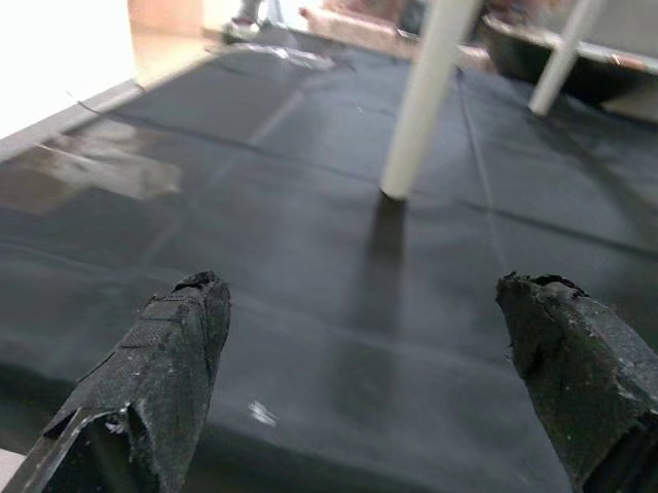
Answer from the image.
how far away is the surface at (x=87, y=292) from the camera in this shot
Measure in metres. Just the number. 0.222
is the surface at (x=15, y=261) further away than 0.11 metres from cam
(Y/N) Y
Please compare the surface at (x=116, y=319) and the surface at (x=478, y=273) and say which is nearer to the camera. surface at (x=116, y=319)
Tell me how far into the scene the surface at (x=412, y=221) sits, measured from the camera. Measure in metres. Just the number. 0.344
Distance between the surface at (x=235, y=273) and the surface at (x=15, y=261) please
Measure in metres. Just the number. 0.118
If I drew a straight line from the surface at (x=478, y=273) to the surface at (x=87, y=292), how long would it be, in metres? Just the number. 0.250
